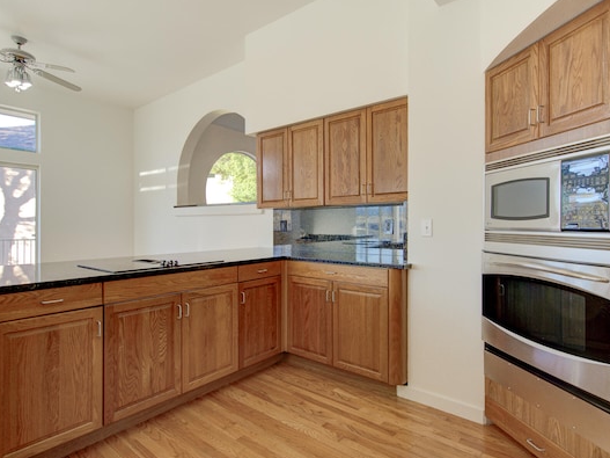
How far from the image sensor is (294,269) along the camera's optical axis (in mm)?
2941

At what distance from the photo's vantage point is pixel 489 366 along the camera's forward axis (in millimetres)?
2053

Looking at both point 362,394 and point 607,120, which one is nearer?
point 607,120

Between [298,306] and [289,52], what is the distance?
2231 millimetres

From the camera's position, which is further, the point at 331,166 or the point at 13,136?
the point at 13,136

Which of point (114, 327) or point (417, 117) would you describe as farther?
point (417, 117)

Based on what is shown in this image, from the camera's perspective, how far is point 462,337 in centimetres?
221

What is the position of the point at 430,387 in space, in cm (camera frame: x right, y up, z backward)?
(81, -103, -235)

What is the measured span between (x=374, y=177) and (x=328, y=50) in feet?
3.81

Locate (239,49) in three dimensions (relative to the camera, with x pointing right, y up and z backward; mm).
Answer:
(-710, 1931, -3811)

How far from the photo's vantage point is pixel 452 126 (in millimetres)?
2218

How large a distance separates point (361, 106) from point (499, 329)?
1.76 meters

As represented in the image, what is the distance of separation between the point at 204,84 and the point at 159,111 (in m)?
1.15

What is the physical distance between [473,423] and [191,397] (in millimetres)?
1786

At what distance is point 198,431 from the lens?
81.7 inches

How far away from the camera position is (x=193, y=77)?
4.53 meters

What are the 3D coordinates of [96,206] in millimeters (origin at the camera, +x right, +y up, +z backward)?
(-3145, 334, -5392)

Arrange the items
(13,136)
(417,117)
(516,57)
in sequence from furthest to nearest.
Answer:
(13,136), (417,117), (516,57)

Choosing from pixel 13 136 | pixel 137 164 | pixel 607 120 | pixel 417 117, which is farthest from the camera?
pixel 137 164

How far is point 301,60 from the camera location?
3.10 meters

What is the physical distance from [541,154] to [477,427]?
1.56m

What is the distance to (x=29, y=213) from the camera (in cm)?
483

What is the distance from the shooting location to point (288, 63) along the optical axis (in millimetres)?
3195
